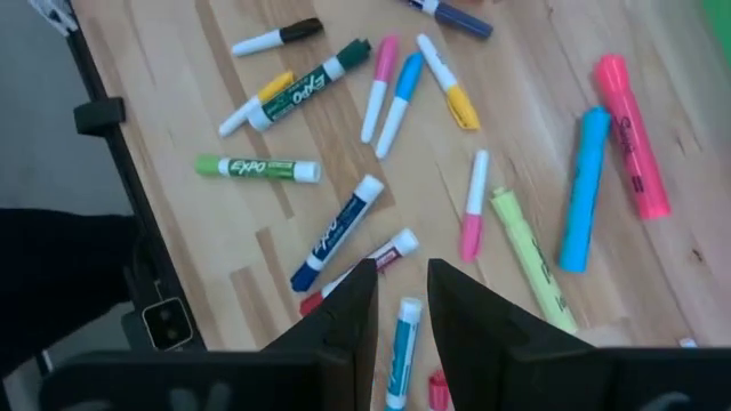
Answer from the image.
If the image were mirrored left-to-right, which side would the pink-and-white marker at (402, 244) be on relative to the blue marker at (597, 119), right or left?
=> right
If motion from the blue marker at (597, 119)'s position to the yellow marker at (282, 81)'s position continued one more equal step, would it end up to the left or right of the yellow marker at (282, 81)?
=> left
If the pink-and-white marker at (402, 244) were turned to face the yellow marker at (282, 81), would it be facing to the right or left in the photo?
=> left
